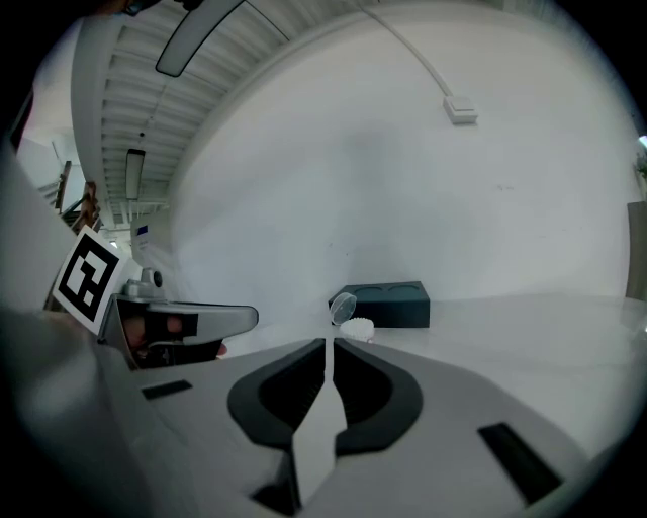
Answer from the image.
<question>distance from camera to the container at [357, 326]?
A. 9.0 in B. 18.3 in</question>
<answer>A</answer>
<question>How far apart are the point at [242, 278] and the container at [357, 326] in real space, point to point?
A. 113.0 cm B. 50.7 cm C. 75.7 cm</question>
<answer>C</answer>
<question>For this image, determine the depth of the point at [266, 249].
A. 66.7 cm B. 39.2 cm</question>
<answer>A</answer>
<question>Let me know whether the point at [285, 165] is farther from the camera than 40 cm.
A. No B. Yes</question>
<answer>B</answer>
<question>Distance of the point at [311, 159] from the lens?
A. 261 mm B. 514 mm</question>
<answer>B</answer>
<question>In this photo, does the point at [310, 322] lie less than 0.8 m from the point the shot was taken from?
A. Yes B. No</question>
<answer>A</answer>
